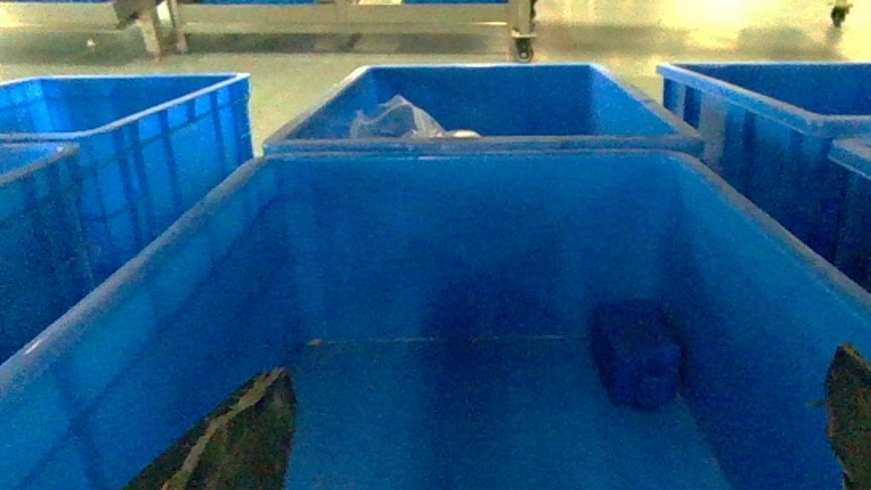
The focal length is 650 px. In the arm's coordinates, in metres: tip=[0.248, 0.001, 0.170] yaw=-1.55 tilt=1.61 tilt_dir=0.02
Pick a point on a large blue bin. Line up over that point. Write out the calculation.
Large blue bin: pixel (404, 375)
Where the gripper would land: below the image
Offset right in the image ≈ -0.074 m
Offset up in the image ≈ 0.300 m
Image right, in the arm's axes = (cos(yaw), sin(yaw)) = (cos(-1.55), sin(-1.55)) = (0.021, -1.000)
Image up, in the arm's axes = (-sin(yaw), cos(yaw)) = (1.000, 0.021)
Move = offset right × image right + offset up × image up = -0.074 × (0.021, -1.000) + 0.300 × (1.000, 0.021) = (0.298, 0.080) m
New position = tip + move = (0.248, 0.001) + (0.298, 0.080) = (0.546, 0.081) m
Distance to move = √(0.298² + 0.080²) = 0.309 m
Lined up before moving (within 0.02 m)? 0.309 ≥ 0.02, so no
